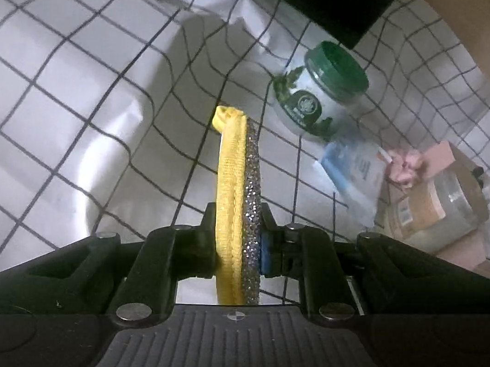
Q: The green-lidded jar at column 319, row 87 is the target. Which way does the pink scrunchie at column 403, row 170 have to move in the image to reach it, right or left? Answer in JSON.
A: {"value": "left"}
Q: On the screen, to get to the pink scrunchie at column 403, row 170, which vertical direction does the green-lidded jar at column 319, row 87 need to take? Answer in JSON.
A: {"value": "down"}
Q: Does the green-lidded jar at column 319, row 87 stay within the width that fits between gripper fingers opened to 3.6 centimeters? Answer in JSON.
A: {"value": false}
